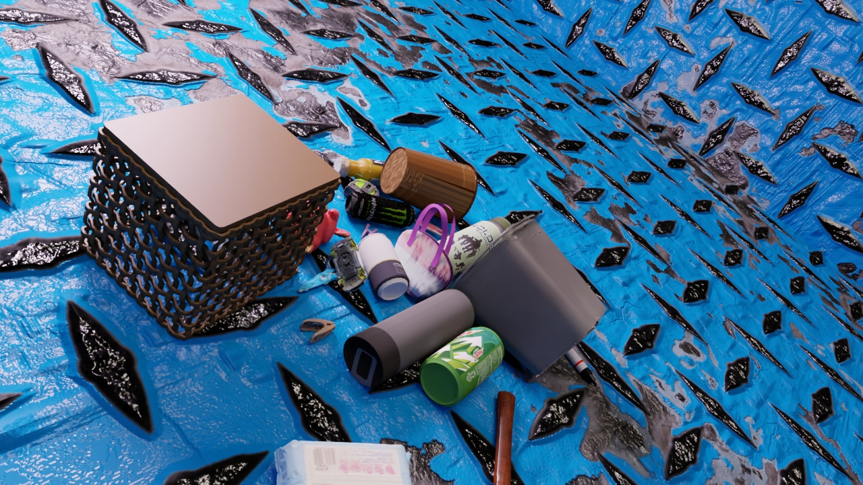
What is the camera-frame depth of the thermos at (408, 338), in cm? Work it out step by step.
Opposite edges: (348, 369), (472, 305)
Actual size across the view: about 22.5 cm
Size in pixels = sqrt((472 - 348)^2 + (369 - 305)^2) = 140 px
Focal length: about 620 px
Depth = focal length * actual size / size in pixels = 620 * 22.5 / 140 = 99.6 cm
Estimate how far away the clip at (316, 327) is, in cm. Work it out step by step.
Opposite edges: (309, 341), (335, 324)
Actual size across the view: about 4.8 cm
Size in pixels = sqrt((335 - 309)^2 + (341 - 324)^2) = 31 px
Depth = focal length * actual size / size in pixels = 620 * 4.8 / 31 = 96.0 cm
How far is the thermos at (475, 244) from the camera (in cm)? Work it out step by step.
Opposite edges: (452, 274), (510, 222)
Actual size across the view: about 15.6 cm
Size in pixels = sqrt((510 - 452)^2 + (274 - 222)^2) = 78 px
Depth = focal length * actual size / size in pixels = 620 * 15.6 / 78 = 124.0 cm
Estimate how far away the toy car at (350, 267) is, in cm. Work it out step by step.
Opposite edges: (340, 240), (355, 289)
Actual size across the view: about 8.8 cm
Size in pixels = sqrt((355 - 340)^2 + (289 - 240)^2) = 51 px
Depth = focal length * actual size / size in pixels = 620 * 8.8 / 51 = 107.0 cm
